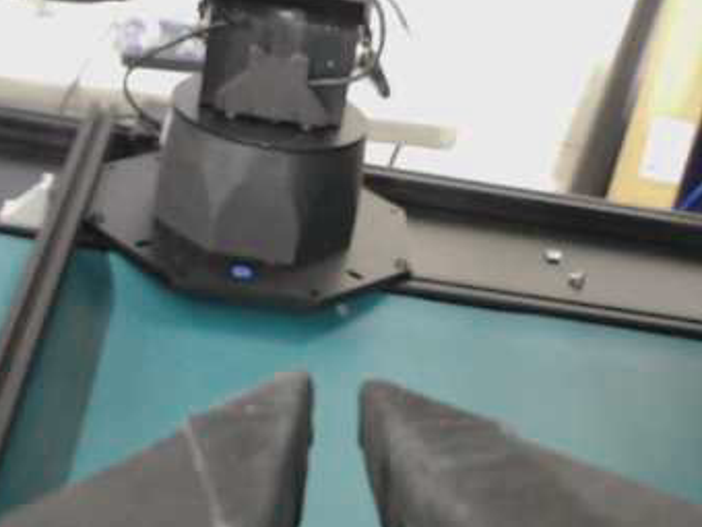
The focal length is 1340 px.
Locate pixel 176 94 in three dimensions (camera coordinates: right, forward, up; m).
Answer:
(-0.105, 0.810, 0.101)

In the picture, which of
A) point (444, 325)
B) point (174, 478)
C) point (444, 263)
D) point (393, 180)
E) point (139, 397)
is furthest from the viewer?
point (393, 180)

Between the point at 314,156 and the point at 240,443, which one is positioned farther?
the point at 314,156

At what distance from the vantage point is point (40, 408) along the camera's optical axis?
66.9cm

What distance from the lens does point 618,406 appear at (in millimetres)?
784

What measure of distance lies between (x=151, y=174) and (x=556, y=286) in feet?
0.926

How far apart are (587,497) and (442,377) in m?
0.683

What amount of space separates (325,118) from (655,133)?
5.365 feet

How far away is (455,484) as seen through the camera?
0.102m

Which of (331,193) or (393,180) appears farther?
(393,180)

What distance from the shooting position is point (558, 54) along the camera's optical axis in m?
2.205

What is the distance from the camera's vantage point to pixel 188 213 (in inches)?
31.96

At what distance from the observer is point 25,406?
667 mm

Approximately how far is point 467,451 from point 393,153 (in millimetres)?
1142

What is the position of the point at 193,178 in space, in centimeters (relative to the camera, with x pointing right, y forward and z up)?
(-9.4, 79.8, 5.0)

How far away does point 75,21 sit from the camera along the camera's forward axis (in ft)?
4.046

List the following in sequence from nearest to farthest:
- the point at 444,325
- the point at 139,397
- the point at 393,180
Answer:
the point at 139,397, the point at 444,325, the point at 393,180

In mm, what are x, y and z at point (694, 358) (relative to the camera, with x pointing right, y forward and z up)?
(218, 857, -60)

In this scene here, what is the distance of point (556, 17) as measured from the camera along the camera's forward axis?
7.161 feet

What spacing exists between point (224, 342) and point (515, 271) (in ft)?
0.804

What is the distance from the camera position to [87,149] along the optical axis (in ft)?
2.900

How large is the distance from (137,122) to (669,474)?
0.461 m
